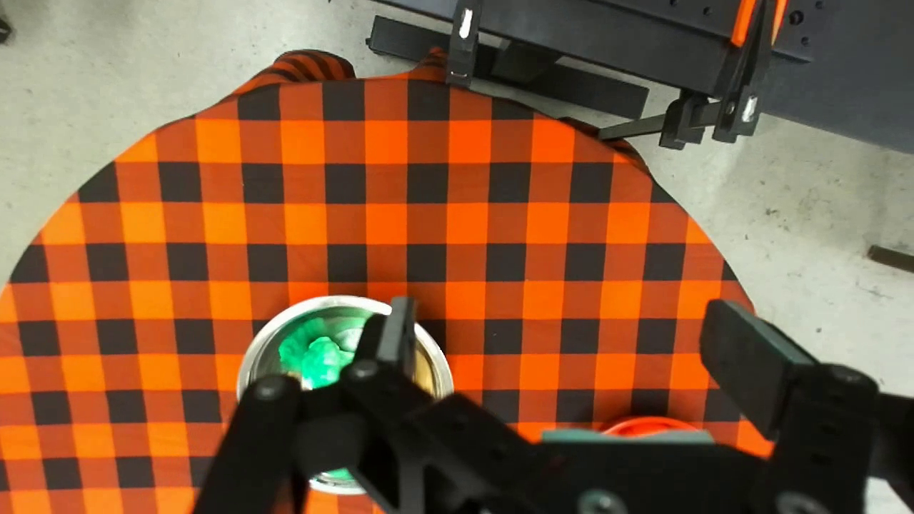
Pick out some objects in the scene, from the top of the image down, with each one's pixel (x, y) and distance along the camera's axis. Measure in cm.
1. orange black checkered tablecloth: [558, 283], 54.4 cm
2. green plastic object: [310, 352], 52.1 cm
3. silver metal bowl: [261, 358], 49.4 cm
4. red bowl: [646, 425], 54.7 cm

